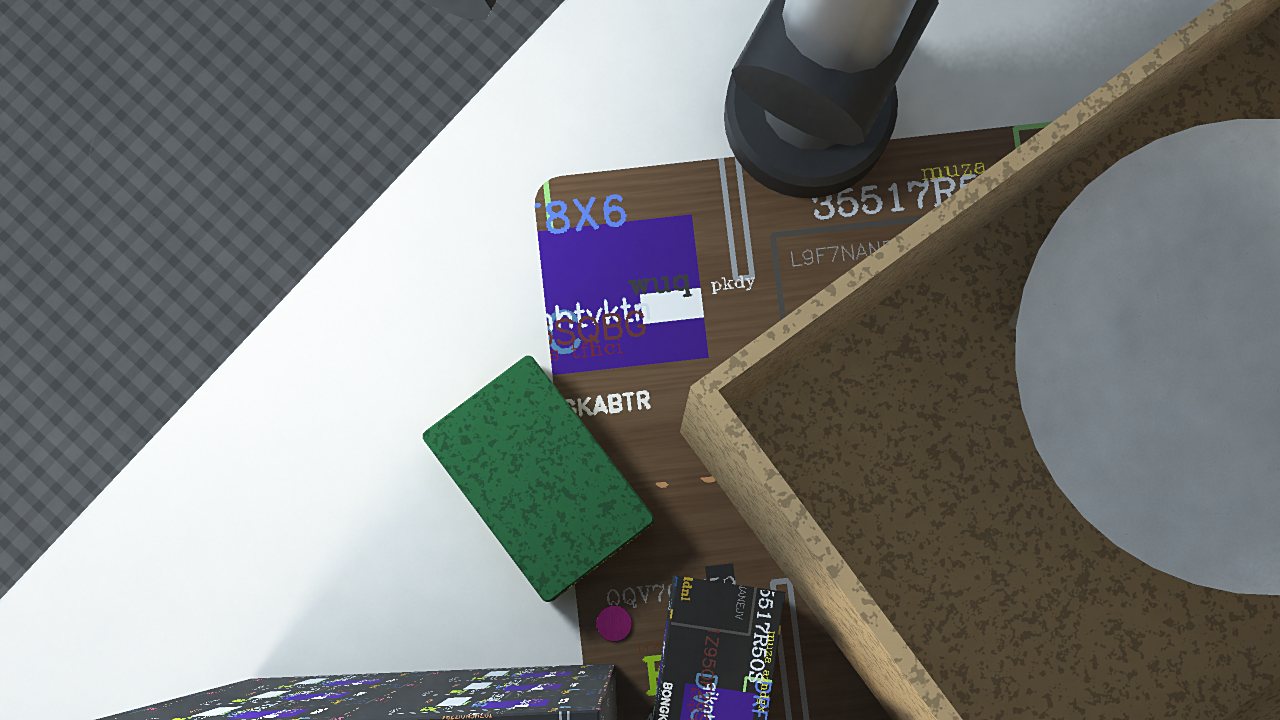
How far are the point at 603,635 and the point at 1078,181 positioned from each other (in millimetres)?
358

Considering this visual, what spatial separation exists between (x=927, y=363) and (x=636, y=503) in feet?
0.582

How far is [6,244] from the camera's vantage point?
1.694 m

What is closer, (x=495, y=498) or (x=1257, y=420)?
(x=1257, y=420)

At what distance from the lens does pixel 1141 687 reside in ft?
2.889

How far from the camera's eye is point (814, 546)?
67.5cm

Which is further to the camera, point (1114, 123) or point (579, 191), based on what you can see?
point (579, 191)

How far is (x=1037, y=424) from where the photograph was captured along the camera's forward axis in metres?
0.814

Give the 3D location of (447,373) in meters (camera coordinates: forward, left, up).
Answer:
(0.907, 0.105, -0.007)

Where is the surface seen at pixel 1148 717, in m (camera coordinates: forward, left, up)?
(0.879, -0.268, -0.189)

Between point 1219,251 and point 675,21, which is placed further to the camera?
point 675,21

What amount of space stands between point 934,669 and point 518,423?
0.256 m

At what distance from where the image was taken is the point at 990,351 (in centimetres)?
90.4

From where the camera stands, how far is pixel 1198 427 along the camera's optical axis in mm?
818

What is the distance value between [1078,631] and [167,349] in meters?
1.076

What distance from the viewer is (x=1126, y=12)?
0.932 metres

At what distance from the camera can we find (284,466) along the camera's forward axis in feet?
2.955

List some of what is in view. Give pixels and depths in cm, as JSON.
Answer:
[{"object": "sponge", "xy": [538, 478], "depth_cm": 86.9}]
